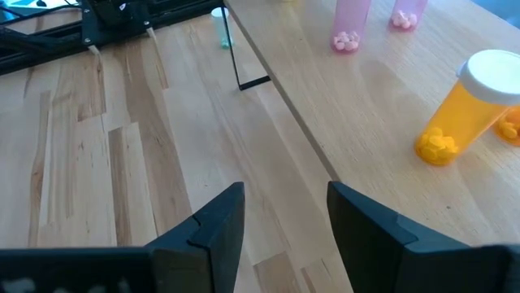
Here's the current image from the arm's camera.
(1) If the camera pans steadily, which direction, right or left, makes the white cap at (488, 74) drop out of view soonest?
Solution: left
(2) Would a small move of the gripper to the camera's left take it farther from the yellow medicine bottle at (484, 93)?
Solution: yes
